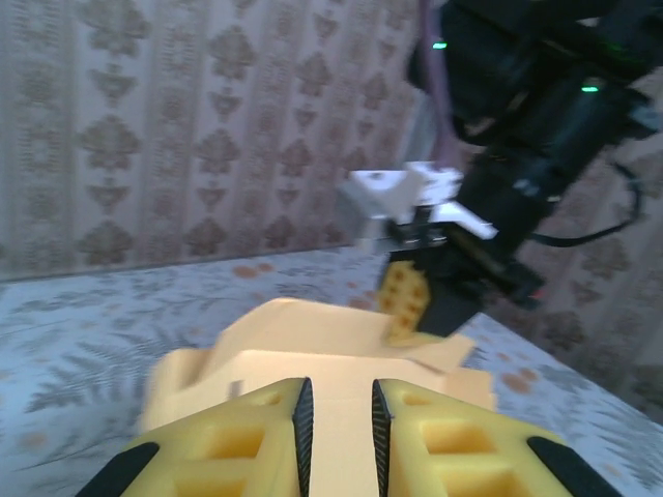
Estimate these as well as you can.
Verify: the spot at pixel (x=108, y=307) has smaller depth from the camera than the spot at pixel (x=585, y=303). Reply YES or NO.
YES
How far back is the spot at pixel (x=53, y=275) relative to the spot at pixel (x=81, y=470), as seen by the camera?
0.219 metres
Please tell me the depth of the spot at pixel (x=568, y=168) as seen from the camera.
0.229 metres
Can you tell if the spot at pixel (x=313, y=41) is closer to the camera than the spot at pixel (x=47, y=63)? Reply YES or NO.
NO
